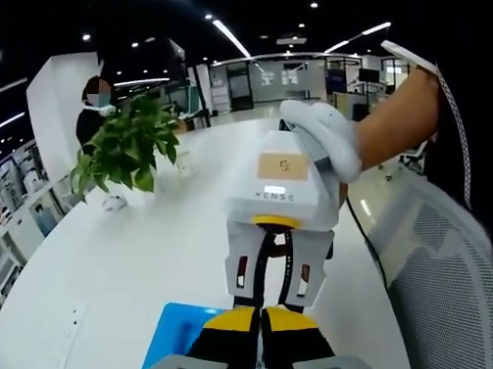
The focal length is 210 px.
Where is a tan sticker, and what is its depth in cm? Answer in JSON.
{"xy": [275, 164], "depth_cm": 10.5}
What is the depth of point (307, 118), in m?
0.11
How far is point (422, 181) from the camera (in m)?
0.25
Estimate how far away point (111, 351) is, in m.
0.22
